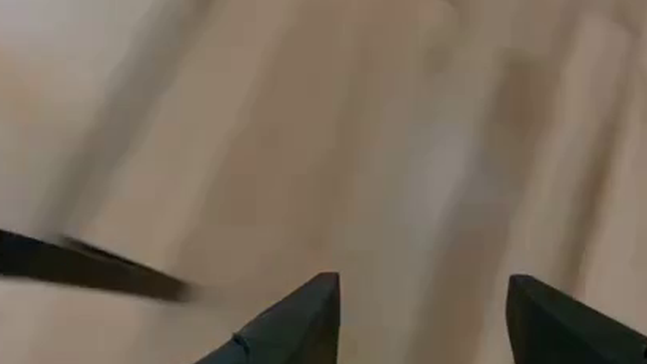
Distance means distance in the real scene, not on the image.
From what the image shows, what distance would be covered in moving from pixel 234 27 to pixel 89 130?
0.104 m

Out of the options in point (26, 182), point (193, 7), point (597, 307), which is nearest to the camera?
point (597, 307)

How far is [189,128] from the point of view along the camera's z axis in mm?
313

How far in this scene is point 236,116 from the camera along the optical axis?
1.032 feet

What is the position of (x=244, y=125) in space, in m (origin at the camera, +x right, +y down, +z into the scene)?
(-0.046, -0.033, 0.313)

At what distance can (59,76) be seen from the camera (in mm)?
321

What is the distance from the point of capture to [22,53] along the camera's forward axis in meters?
0.325

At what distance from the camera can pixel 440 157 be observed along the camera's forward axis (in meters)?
0.306

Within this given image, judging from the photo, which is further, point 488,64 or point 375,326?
point 488,64

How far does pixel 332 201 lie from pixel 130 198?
11.4cm

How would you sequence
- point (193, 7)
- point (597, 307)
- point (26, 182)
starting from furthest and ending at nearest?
1. point (193, 7)
2. point (26, 182)
3. point (597, 307)

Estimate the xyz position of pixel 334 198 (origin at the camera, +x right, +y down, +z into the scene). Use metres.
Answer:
(0.007, 0.010, 0.301)

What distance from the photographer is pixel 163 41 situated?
325mm

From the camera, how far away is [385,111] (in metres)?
0.314

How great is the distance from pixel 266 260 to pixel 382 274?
66mm

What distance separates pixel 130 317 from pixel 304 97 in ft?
0.519

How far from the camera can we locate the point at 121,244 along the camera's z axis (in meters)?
0.297

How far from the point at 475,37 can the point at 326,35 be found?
0.095 meters

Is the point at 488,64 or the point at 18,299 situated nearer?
the point at 18,299

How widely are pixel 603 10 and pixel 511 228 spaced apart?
6.55 inches

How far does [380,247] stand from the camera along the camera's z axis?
0.963ft

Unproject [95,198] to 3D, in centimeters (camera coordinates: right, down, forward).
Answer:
(-12.7, 1.0, 30.4)

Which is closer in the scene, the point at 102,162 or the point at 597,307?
the point at 597,307
